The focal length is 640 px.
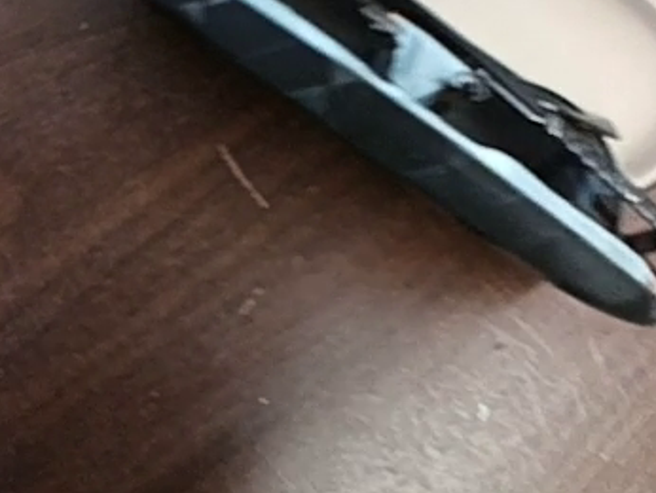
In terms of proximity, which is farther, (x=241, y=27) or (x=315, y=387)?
(x=315, y=387)

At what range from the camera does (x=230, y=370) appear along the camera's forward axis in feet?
0.478

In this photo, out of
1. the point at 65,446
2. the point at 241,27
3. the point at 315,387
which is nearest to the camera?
the point at 241,27

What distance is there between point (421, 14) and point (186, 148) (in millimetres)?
64

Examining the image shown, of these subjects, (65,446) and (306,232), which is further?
(306,232)

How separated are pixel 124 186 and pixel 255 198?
0.032 meters

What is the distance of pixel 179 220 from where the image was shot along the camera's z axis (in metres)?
0.147

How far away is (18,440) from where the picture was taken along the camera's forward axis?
0.127 metres

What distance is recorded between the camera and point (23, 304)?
132mm

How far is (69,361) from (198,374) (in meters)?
0.030

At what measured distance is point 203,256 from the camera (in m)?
0.148

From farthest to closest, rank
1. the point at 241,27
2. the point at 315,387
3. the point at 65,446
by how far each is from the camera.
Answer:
1. the point at 315,387
2. the point at 65,446
3. the point at 241,27

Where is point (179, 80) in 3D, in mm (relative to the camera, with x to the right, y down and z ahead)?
(-37, -41, 153)

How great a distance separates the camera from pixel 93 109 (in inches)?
5.69

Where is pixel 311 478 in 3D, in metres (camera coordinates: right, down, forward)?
(-0.004, 0.056, 0.147)

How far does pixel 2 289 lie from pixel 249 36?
79mm

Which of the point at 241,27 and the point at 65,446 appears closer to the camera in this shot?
the point at 241,27

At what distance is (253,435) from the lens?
145 millimetres

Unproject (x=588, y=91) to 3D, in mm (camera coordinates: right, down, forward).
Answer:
(77, -45, 174)

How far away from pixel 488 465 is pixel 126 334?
0.329 ft

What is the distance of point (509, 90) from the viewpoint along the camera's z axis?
0.477 feet

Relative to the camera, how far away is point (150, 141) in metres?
0.148

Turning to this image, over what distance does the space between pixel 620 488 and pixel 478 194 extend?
0.122 m
